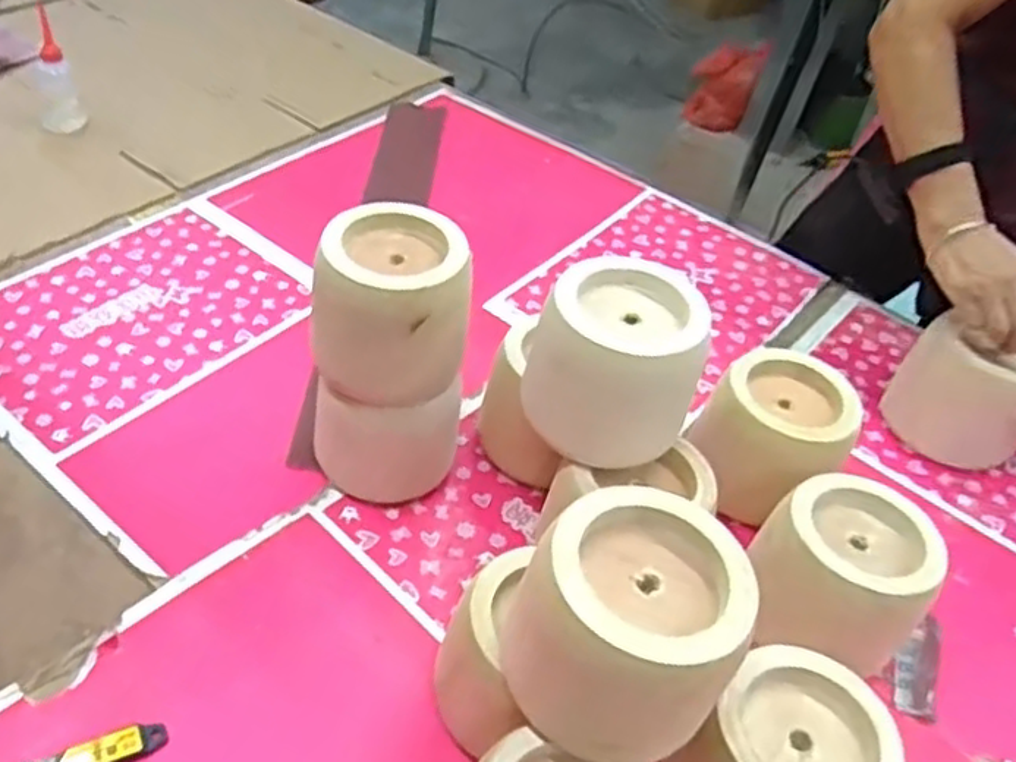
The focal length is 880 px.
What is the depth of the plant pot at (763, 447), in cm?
84.5
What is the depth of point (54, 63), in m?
1.275
